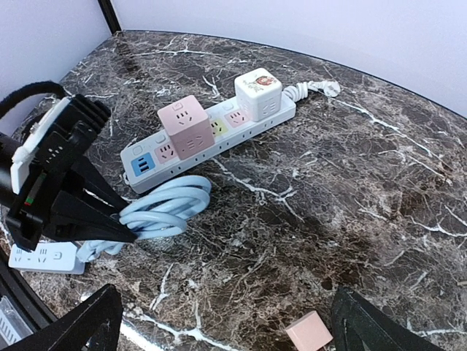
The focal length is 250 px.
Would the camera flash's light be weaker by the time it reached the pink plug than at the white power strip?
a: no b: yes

a

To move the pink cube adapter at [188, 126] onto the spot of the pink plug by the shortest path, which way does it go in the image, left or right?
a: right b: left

a

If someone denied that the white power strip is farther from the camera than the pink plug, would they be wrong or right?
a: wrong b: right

a

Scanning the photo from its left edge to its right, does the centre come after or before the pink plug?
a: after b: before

b

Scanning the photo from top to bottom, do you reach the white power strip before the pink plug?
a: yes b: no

a

